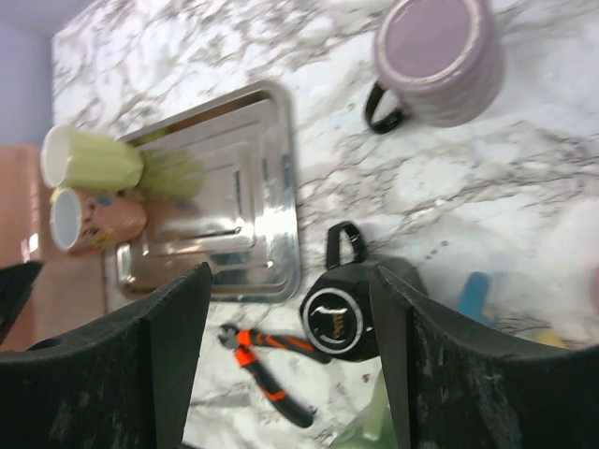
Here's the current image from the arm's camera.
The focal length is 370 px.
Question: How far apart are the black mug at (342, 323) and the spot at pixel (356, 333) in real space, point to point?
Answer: 0.5 in.

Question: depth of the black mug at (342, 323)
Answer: 10.2 in.

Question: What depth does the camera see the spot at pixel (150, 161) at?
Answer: 21.8 in.

